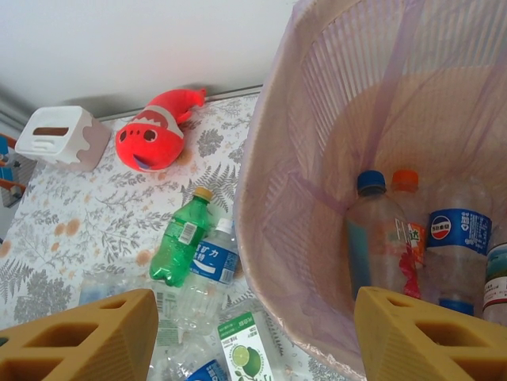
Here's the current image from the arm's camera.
If my eyes are on the blue cap at column 370, row 178 and I'm where the camera is, should I glance left or right to spot the green bottle at column 187, row 228? left
If the picture were gradually cropped from its left side, which of the blue cap at column 370, row 178 or the green bottle at column 187, row 228 would survive longer? the blue cap
